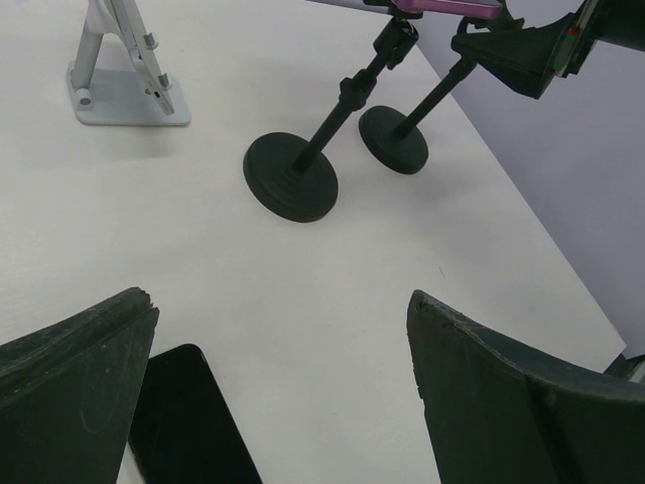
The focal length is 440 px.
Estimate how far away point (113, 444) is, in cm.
11.6
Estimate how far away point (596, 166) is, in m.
0.681
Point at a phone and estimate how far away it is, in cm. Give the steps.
Pixel: (186, 444)
Edges: (133, 452), (229, 410)
Apparent span = √((229 − 133)² + (452 − 410)²) = 105 px
True span ≈ 7.1 cm
Depth = focal length × true span / apparent span = 440 × 7.1 / 105 = 29.8 cm
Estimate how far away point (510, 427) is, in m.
0.075
